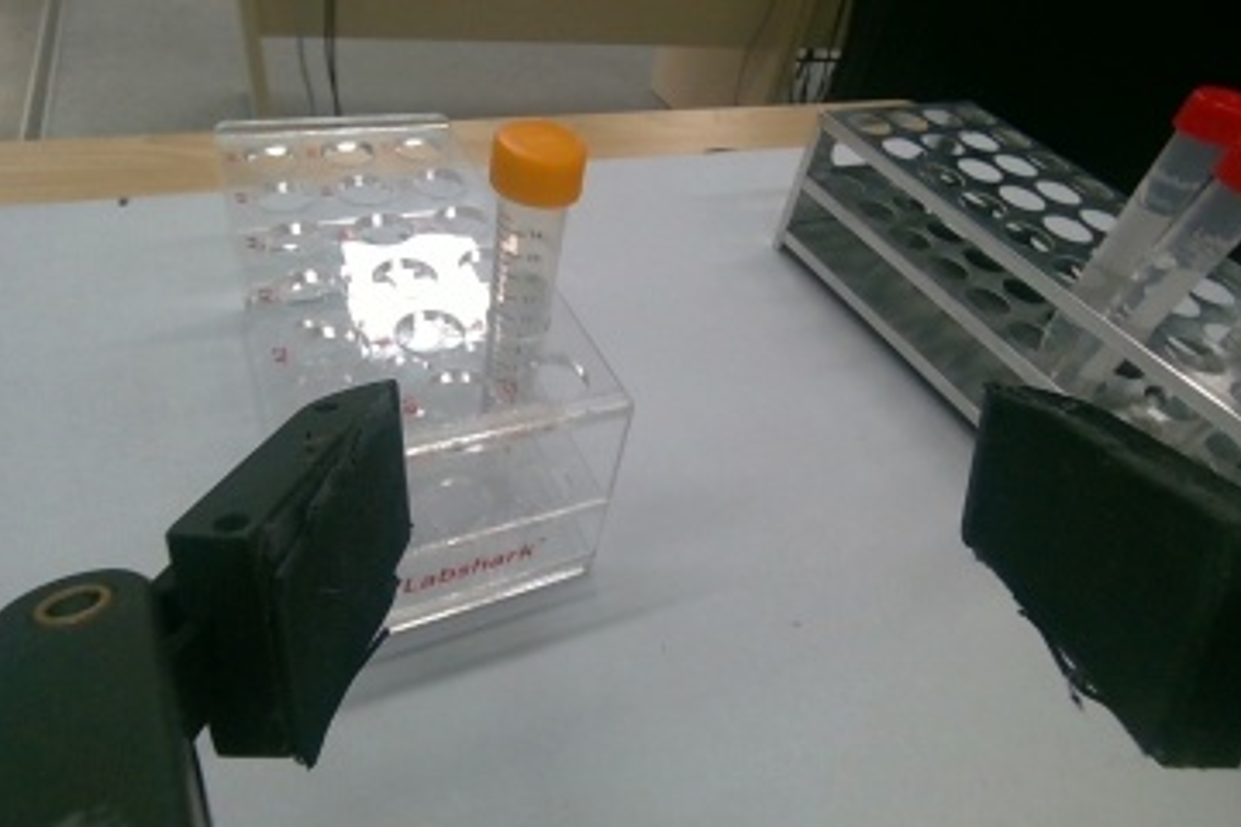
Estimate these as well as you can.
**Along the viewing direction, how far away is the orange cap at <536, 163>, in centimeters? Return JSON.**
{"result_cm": 15.9}

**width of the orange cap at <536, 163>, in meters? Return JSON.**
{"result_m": 0.020}

